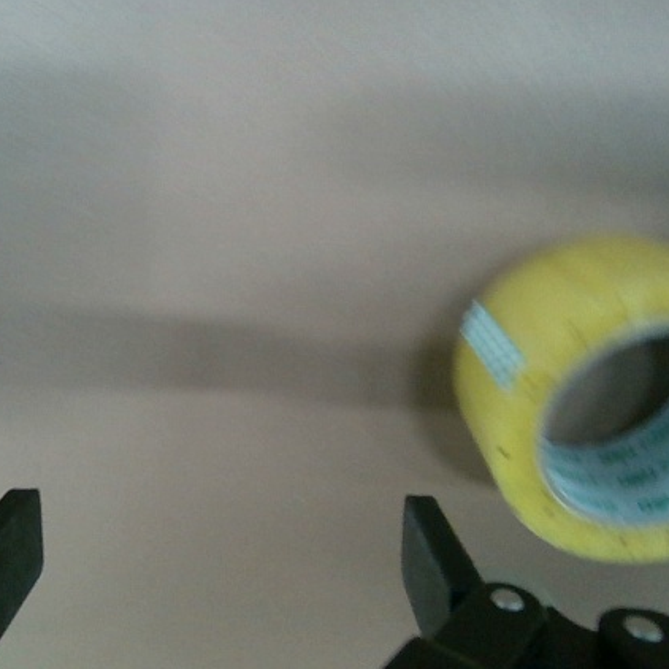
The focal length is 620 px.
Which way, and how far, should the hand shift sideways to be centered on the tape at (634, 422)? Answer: 0.165 metres to the right
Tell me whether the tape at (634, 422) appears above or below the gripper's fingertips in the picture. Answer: above
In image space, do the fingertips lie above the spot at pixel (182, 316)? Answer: no
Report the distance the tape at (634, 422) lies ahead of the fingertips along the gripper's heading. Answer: 0.090 metres
